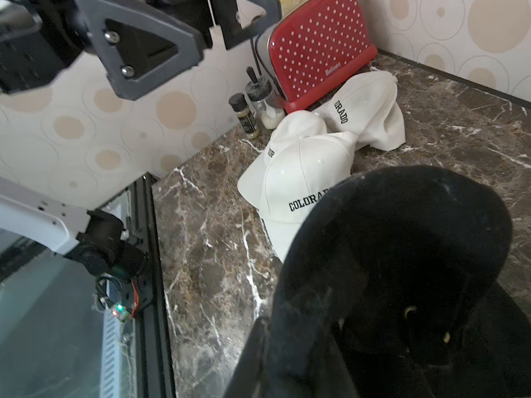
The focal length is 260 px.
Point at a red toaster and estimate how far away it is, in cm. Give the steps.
Location: (315, 49)
Endpoints: (274, 75), (362, 15)
Span in pixels = √((362 − 274)² + (75 − 15)²) = 107 px
Actual span ≈ 24.7 cm
Distance from the camera = focal length × actual span / span in pixels = 260 × 24.7 / 107 = 60.0 cm
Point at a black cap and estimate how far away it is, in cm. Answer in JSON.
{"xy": [237, 102], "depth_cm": 61.4}
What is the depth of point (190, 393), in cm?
37.7
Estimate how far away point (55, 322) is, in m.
0.559
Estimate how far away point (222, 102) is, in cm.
77.7
